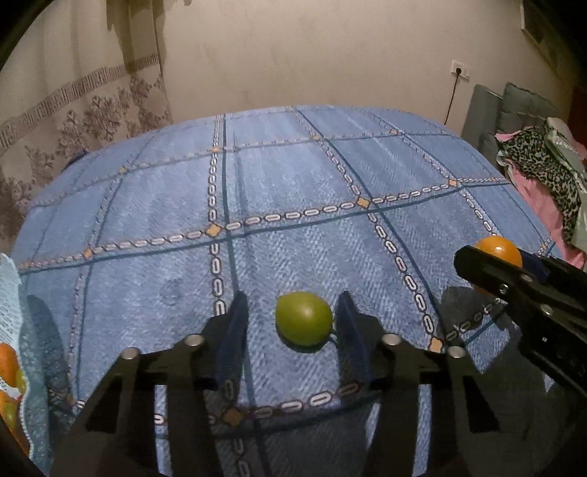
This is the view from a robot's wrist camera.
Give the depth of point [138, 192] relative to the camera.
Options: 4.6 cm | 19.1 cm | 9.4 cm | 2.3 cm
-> 19.1 cm
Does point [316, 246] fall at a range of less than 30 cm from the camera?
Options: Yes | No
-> Yes
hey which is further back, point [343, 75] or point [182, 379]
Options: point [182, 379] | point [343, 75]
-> point [343, 75]
